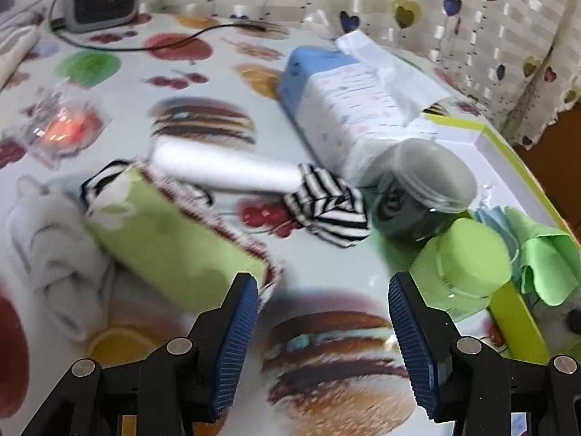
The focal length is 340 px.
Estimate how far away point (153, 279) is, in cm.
15.1
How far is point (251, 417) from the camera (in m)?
0.142
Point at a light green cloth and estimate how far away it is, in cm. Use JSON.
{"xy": [548, 252], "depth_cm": 20.9}
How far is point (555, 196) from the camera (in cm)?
94.1
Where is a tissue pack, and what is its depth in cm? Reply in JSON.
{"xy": [347, 118], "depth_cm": 24.7}
